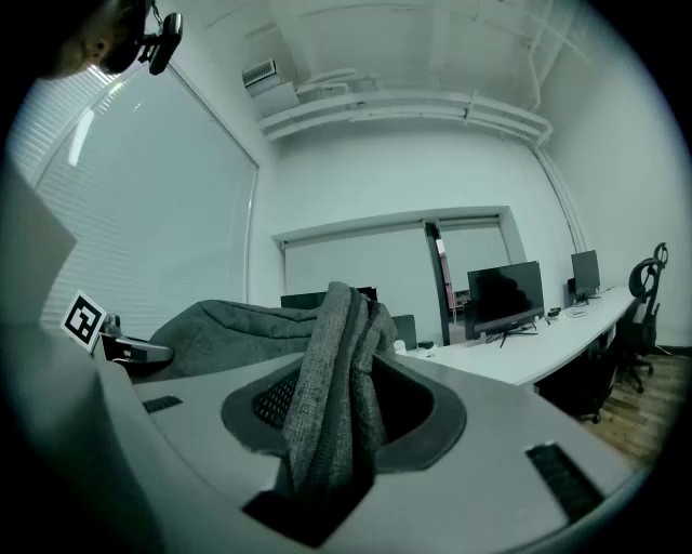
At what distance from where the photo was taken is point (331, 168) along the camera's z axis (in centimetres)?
136.6

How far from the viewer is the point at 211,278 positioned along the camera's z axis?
2.472 ft

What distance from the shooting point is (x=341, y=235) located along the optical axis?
1381mm

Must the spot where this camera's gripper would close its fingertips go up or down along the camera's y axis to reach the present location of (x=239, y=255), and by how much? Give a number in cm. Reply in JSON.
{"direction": "up", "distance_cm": 17.9}

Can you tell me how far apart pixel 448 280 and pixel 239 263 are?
157.2 cm

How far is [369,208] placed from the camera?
1.224m

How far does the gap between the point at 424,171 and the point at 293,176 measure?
3.995ft

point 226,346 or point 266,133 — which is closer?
point 226,346

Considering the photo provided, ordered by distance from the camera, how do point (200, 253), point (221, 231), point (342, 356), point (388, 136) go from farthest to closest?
point (388, 136), point (221, 231), point (200, 253), point (342, 356)

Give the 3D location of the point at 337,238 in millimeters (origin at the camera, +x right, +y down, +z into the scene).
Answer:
(-74, -311, 1381)

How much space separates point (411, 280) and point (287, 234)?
1.091m

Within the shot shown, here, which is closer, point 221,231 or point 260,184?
point 221,231

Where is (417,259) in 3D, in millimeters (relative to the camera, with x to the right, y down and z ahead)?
(571, -125, 1243)

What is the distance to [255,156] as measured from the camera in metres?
1.136

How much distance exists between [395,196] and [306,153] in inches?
42.20

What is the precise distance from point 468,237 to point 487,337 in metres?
0.856

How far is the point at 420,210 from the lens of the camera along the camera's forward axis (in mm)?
1157

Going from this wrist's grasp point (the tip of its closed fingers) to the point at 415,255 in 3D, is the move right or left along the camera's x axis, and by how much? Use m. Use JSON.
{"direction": "right", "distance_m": 0.563}

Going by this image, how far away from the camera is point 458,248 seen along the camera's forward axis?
1243mm

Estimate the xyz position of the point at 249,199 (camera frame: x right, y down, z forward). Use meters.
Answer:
(-0.755, -0.584, 1.096)

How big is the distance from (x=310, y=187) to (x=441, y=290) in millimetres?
1432

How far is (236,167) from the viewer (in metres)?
0.942

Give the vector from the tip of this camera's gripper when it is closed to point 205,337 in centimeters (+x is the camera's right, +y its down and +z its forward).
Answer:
(-22.0, 4.8, 10.0)

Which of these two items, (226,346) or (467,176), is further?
(467,176)

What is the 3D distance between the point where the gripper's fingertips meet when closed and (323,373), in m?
0.035

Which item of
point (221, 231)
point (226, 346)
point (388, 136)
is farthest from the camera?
point (388, 136)

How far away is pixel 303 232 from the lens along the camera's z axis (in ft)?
4.367
